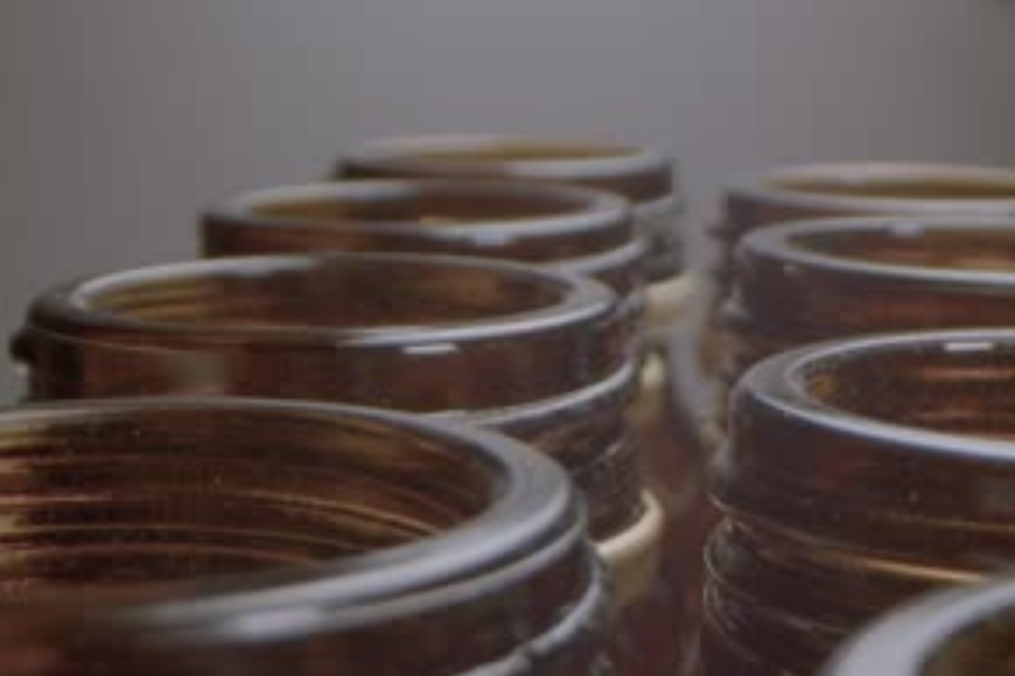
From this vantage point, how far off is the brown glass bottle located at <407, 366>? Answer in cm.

20.1 centimeters.

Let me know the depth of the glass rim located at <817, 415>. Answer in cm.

18.6 centimeters.

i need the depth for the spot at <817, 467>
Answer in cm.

18.5 centimeters.

